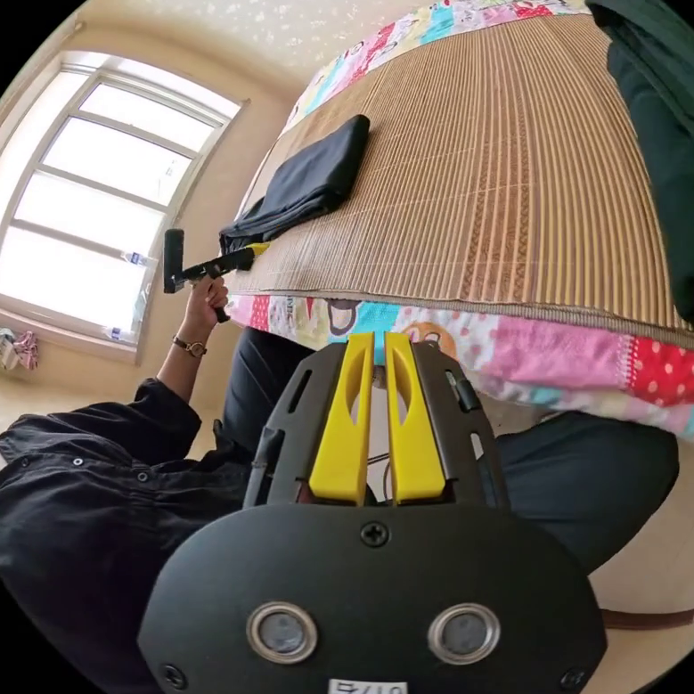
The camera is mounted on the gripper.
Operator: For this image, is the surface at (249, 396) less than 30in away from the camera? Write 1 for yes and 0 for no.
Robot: 1
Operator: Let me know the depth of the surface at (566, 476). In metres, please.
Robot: about 0.134m
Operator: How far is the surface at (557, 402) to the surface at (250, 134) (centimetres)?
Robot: about 197.0cm
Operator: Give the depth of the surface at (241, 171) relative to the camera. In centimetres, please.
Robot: about 128.0cm
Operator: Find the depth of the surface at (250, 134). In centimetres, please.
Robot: about 122.5cm
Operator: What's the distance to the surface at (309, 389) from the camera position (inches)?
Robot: about 3.5in
